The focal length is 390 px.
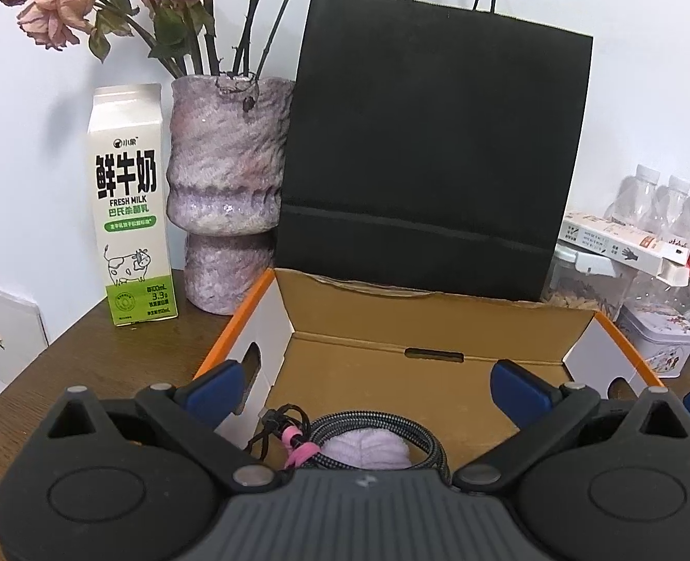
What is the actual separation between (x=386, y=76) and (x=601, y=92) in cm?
28.0

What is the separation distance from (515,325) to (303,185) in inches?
9.29

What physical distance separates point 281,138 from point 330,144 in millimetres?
52

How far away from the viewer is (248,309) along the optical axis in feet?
0.916

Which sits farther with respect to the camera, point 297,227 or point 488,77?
point 297,227

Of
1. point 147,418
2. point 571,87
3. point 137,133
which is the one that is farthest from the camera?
point 137,133

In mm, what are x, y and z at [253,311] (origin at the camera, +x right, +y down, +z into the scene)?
(-70, 24, 289)

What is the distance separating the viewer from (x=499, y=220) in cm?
31.4

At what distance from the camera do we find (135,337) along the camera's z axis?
33.8 centimetres

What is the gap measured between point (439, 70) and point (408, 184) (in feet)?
0.334

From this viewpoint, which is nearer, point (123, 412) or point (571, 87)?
point (123, 412)

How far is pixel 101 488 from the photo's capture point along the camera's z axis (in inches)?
1.90

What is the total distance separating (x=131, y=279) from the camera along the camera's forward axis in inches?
13.20

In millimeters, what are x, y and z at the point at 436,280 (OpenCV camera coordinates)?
(83, 0, 343)

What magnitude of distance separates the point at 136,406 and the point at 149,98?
0.320 meters

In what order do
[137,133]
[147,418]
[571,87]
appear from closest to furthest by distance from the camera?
[147,418]
[571,87]
[137,133]

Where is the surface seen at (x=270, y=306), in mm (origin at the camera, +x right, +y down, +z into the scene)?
(-63, 22, 324)

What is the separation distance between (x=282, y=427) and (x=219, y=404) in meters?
0.098

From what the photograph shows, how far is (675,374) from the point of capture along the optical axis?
33.2cm

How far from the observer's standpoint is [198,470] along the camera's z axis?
6.0cm

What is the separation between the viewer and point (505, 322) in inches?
13.43

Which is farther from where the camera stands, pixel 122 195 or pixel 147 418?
pixel 122 195

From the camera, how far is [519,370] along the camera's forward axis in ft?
0.394
